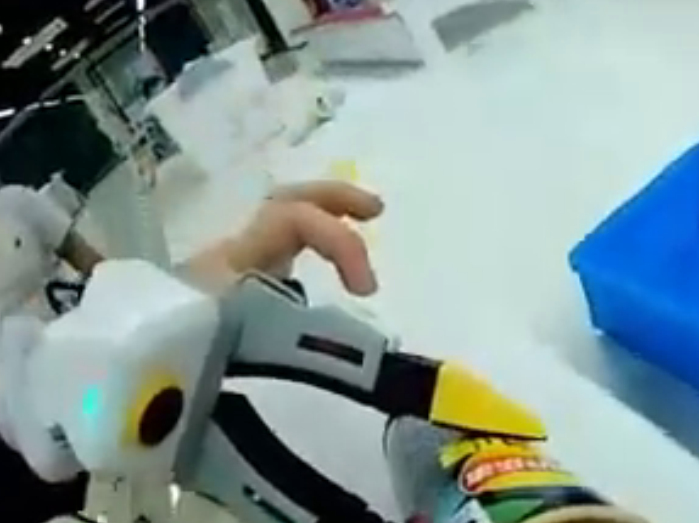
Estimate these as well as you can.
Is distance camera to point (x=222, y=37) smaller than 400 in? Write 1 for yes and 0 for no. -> 1
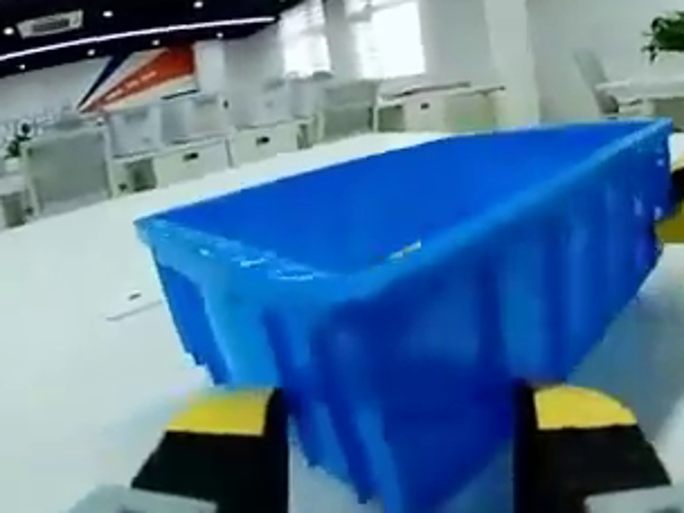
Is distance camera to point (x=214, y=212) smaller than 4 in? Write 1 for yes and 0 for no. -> 0
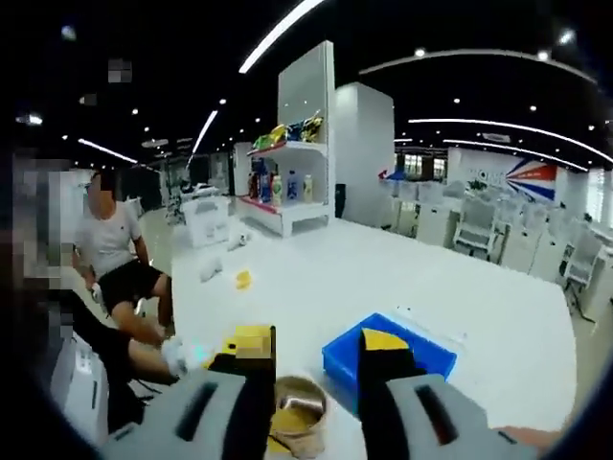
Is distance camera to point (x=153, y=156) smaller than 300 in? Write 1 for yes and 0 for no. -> 1
